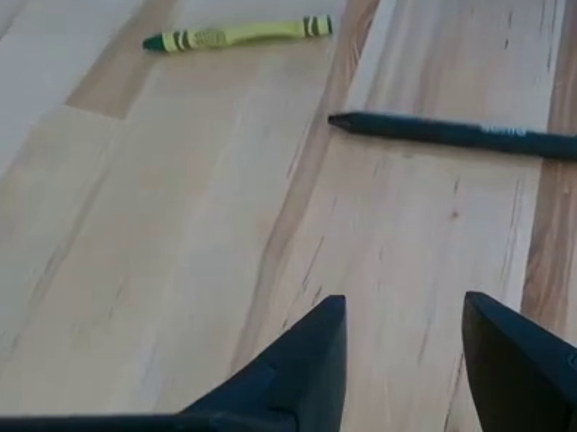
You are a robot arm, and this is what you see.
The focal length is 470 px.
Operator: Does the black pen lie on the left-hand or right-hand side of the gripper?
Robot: Confirmed: right.
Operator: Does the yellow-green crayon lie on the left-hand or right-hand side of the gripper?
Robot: Confirmed: left.
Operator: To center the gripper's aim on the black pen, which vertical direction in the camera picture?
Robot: Should be up.
